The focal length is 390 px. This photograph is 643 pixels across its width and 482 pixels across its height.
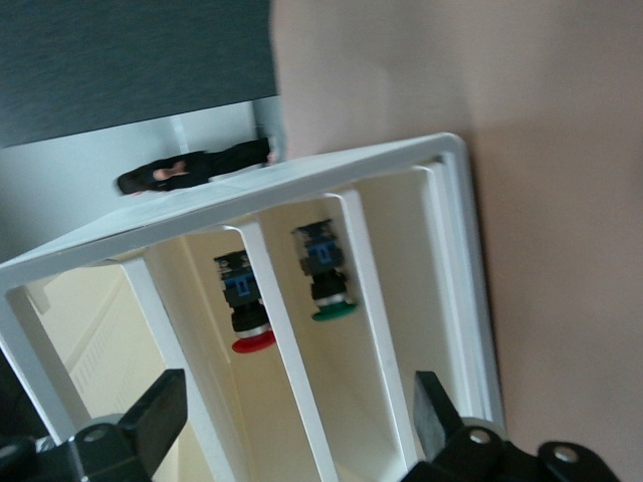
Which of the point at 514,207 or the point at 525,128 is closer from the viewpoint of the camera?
the point at 525,128

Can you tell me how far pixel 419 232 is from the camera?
0.312m

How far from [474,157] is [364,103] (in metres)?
0.160

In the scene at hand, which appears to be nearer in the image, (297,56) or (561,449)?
(561,449)

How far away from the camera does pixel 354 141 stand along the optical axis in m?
0.434

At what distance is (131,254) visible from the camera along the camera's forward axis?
21.6 centimetres

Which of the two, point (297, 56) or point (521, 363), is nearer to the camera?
point (521, 363)

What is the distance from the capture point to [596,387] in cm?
22.6

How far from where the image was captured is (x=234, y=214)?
221mm

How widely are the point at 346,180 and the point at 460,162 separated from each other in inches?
3.41

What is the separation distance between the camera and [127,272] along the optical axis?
8.37 inches

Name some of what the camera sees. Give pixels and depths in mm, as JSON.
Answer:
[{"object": "green-capped button", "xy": [324, 276], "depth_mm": 312}, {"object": "red-capped button", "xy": [243, 306], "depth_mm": 296}]

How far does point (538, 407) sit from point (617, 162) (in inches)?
7.23

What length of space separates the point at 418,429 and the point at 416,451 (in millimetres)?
208

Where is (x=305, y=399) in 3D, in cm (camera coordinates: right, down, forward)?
(-1.3, 10.3, 26.0)

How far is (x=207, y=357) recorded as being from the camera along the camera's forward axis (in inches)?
13.44

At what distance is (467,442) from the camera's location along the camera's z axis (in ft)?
0.334

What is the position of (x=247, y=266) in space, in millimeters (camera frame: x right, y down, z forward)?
(-56, 15, 283)
